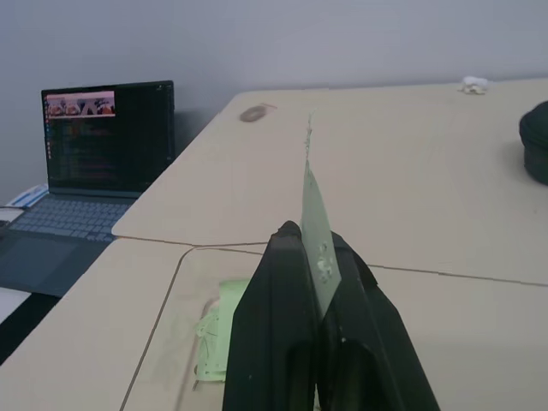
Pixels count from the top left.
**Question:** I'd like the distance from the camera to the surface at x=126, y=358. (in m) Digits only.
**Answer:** 0.241

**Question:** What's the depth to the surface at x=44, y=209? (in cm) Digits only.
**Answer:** 71.7

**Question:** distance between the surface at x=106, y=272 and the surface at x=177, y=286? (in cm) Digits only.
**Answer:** 9.2

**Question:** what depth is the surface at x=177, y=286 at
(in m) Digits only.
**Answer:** 0.276

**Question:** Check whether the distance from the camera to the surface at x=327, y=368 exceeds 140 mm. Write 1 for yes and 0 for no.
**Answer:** 0

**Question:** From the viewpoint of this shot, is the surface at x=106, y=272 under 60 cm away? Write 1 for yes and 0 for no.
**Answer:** 1

